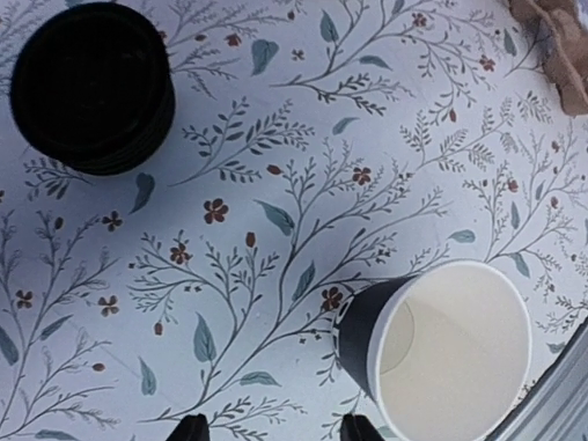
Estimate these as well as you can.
### What's the z-distance of the point at (49, 6) from the camera? [centimeters]
Around 24.5 centimeters

### i need the depth for the point at (181, 192)
[centimeters]
Around 24.8 centimeters

### Report the depth value at the point at (195, 117). [centimeters]
Around 25.7 centimeters

